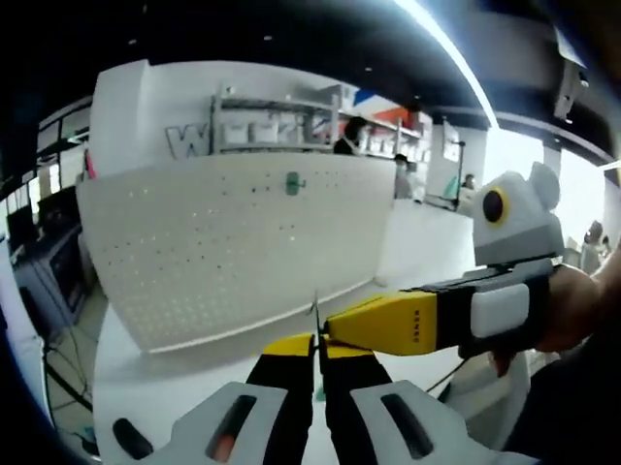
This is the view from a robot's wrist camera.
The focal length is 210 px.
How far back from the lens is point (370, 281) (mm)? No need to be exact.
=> The camera is 632 millimeters from point (370, 281).
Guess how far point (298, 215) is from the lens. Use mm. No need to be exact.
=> 402 millimeters.
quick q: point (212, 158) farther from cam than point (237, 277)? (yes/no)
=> no
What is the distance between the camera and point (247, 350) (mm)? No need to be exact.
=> It's 371 millimeters away.
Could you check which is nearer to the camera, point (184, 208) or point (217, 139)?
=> Point (184, 208) is closer.
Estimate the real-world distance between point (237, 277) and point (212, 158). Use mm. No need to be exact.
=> Close to 221 millimeters.
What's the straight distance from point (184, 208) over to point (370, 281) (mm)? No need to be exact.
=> I'd say 554 millimeters.
